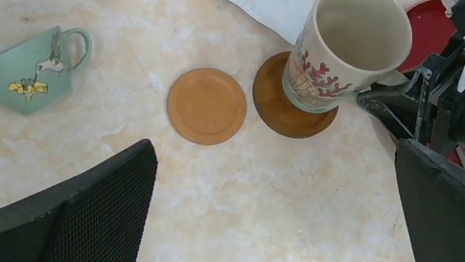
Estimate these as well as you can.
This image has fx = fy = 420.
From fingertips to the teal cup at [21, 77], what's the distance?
32 cm.
